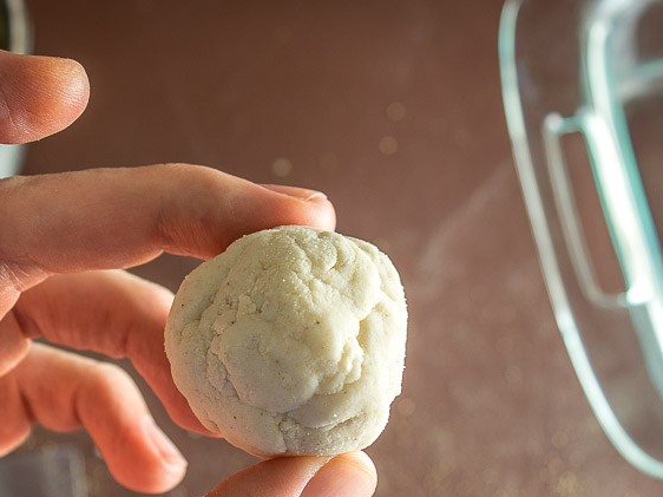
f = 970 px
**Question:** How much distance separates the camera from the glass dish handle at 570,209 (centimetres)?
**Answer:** 34.3 cm

